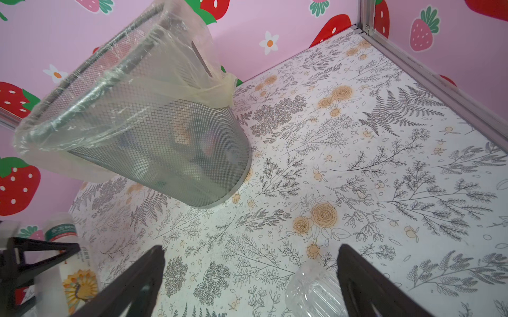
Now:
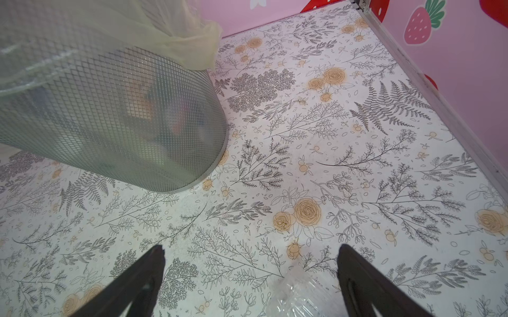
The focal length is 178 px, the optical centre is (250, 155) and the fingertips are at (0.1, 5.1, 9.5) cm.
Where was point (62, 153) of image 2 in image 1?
[137, 171]
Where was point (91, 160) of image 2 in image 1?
[154, 177]
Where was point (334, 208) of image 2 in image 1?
[350, 209]
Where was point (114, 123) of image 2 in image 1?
[167, 148]
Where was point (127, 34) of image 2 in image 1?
[174, 93]
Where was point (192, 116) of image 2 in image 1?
[219, 141]
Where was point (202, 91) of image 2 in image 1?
[225, 122]
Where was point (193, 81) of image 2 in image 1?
[218, 115]
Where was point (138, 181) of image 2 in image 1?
[183, 196]
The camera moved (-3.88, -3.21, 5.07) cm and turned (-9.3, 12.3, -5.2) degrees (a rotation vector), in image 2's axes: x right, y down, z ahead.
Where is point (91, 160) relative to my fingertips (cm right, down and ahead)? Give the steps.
Same point in image 1: (154, 177)
Lens distortion: small, but non-square pixels can throw off triangulation
Depth by eye ≈ 18.3 cm
Right of the camera = (x - centre x) · depth / focal length = (91 - 250) · 18.3 / 178 = -16.3 cm
Down from the camera = (y - centre y) · depth / focal length = (160 - 155) · 18.3 / 178 = 0.5 cm
From the fingertips = (right, down, depth) - fingertips = (-16.3, 0.5, 18.3) - (0.1, 5.1, 9.5) = (-16.4, -4.6, 8.8) cm
Between the fingers? no
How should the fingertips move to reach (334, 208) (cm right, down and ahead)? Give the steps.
Same point in image 1: (350, 209)
Lens distortion: small
With the camera's turn undone = (350, 209) rotated by (9.3, -12.3, 5.2) degrees = (299, 182)
Disparity in x = 299 - 334 = -35 px
Pixels from centre = 299 - 250 = 49 px
Depth = (focal length · move right - pixels from centre · move ahead) / disparity = (178 · (-3.88) - 49 · 5.07) / (-35) = (-690.64 - 248.43) / (-35) = -939.07 / (-35) = 26.8 cm
Right of the camera ≈ 12.6 cm
Down from the camera ≈ 7.4 cm
From the fingertips = (right, down, depth) - fingertips = (12.6, 7.4, 26.8) - (0.1, 5.1, 9.5) = (12.5, 2.3, 17.3) cm
Between the fingers? no
